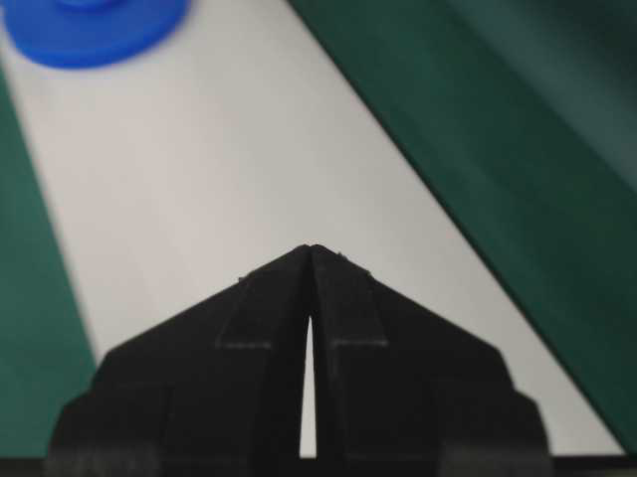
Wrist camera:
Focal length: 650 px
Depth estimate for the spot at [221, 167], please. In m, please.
~0.42 m.
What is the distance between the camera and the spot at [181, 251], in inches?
~15 in.
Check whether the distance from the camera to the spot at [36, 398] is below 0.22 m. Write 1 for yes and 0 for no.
0
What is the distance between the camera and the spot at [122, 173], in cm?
~44 cm.
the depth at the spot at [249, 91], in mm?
~460 mm.
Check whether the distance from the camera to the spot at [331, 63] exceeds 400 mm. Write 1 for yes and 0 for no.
1
